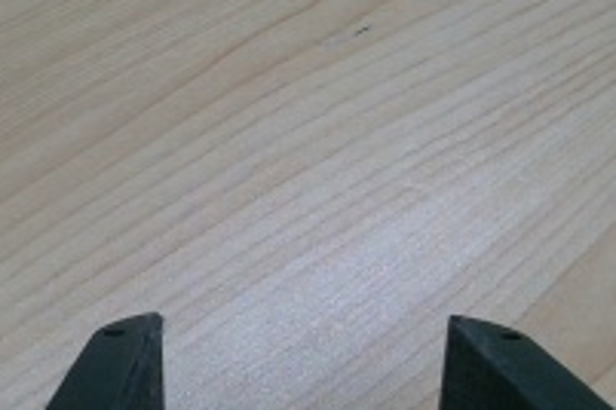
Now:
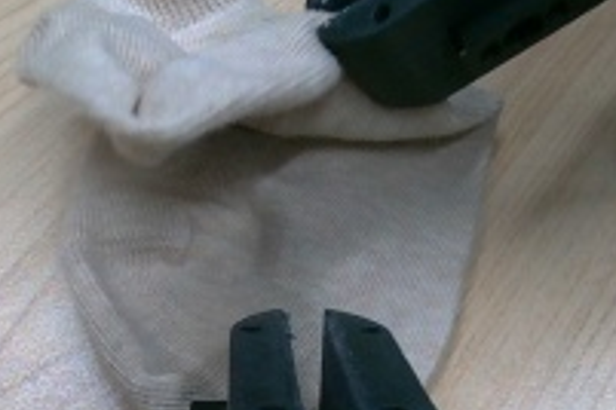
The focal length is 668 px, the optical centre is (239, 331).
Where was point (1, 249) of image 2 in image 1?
out of view
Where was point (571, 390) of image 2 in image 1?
out of view
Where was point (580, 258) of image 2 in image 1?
out of view
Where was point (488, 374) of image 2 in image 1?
out of view
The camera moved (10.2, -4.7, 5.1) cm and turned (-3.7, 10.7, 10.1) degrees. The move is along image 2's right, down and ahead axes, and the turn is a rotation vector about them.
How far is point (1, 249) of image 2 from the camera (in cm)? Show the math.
Match in image 1: out of view, so can't triangulate
Depth ~ 12.9 cm
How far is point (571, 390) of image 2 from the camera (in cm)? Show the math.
Match in image 1: out of view, so can't triangulate
Depth ~ 12.1 cm
